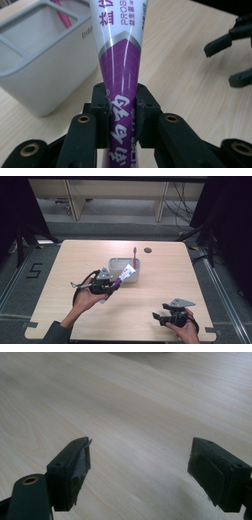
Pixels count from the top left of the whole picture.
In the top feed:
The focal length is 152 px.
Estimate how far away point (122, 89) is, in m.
0.08
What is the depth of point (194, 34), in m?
0.34
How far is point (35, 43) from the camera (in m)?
0.22
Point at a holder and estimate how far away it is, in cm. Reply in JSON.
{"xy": [28, 70], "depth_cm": 14.6}
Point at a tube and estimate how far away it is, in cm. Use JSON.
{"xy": [122, 52], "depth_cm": 8.0}
